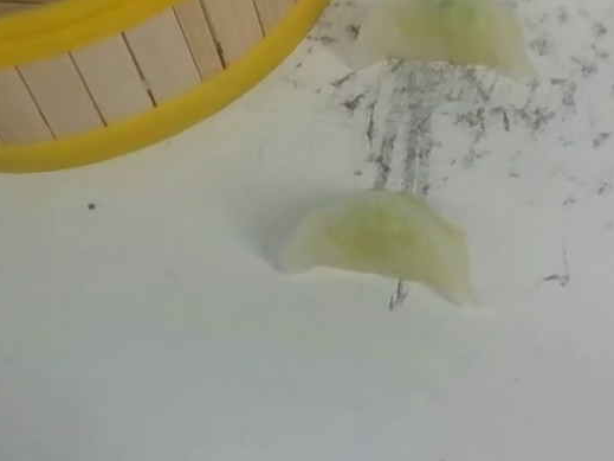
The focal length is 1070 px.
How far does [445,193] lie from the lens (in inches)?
13.99

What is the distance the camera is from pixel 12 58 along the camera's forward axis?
34.8 centimetres

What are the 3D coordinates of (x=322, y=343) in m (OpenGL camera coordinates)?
(0.005, -0.035, -0.332)

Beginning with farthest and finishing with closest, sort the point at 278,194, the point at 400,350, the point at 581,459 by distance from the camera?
the point at 278,194 > the point at 400,350 > the point at 581,459

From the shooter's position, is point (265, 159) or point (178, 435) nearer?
point (178, 435)

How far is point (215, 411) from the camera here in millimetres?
326

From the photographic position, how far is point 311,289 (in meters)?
0.34

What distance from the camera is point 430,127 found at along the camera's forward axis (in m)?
0.37

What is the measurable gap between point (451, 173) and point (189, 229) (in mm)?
90

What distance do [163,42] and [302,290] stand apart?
0.10m

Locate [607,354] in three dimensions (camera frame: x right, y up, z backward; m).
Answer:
(0.086, -0.036, -0.311)

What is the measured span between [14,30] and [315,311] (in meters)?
0.13

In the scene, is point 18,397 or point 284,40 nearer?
point 18,397

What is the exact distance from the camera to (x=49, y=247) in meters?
0.38

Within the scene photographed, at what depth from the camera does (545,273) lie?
1.086 ft

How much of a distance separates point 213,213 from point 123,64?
5.9 centimetres

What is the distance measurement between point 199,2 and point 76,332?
117 millimetres

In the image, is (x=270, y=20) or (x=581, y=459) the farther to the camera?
(x=270, y=20)

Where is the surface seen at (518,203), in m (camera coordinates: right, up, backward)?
(0.067, 0.008, -0.348)

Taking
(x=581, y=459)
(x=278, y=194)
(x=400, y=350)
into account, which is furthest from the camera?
(x=278, y=194)

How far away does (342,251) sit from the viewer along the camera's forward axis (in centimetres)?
33.7

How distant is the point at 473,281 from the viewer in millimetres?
334

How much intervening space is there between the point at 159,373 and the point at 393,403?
0.08 metres
